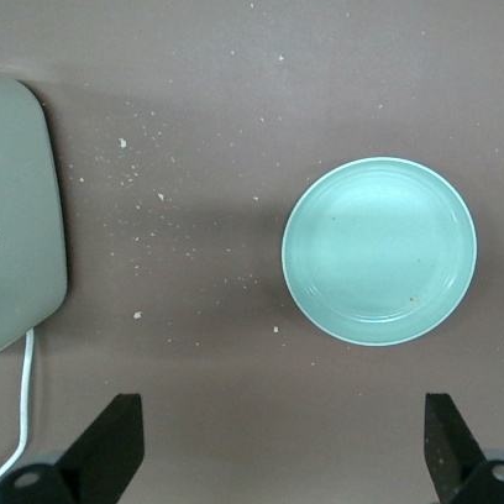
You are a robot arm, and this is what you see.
<question>Give me the width of the mint-green plate located at (x=378, y=251), please.
a) 198 millimetres
b) 387 millimetres
c) 758 millimetres</question>
<answer>a) 198 millimetres</answer>
